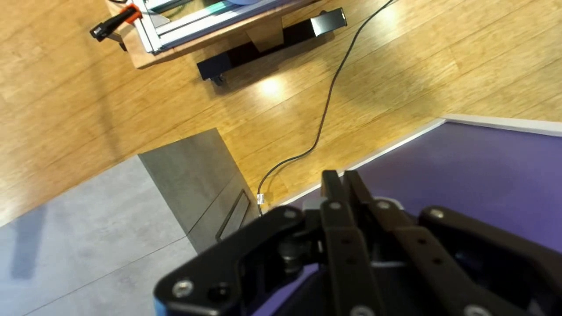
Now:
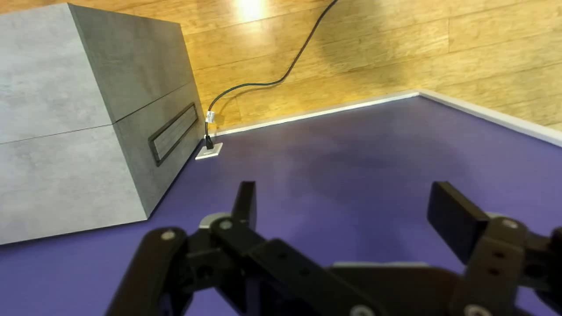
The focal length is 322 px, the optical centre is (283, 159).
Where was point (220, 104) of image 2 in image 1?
[266, 183]
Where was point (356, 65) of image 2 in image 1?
[377, 112]
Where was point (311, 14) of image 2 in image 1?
[323, 84]
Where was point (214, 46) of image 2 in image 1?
[249, 136]
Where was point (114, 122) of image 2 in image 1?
[187, 233]
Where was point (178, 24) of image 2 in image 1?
[215, 128]
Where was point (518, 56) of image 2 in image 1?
[533, 55]
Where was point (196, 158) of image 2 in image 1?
hidden
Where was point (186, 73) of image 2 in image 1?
[231, 167]
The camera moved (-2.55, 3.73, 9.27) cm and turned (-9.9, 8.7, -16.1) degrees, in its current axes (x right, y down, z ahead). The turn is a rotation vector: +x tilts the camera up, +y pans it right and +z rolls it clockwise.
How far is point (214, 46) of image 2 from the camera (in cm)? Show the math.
In image 1: (249, 136)
Lens distortion: small
Without the rotation = (249, 136) rotated by (9.9, -8.7, 16.1) degrees = (213, 62)
Shift in y = 62 − 46 = 16 px
Pixels from centre = 62 − 159 = -97 px
Depth = (focal length × move down − pixels from centre × move ahead) ÷ shift = (322 × 3.73 − (-97) × 9.27) ÷ 16 = (1201.06 − (-899.19)) ÷ 16 = 2100.25 ÷ 16 = 131.3 cm
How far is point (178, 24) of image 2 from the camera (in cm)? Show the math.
In image 1: (215, 128)
Lens distortion: small
Without the rotation = (215, 128) rotated by (9.9, -8.7, 16.1) degrees = (179, 42)
Shift in y = 42 − 24 = 18 px
Pixels from centre = 42 − 159 = -117 px
Depth = (focal length × move down − pixels from centre × move ahead) ÷ shift = (322 × 3.73 − (-117) × 9.27) ÷ 18 = (1201.06 − (-1084.59)) ÷ 18 = 2285.65 ÷ 18 = 127.0 cm
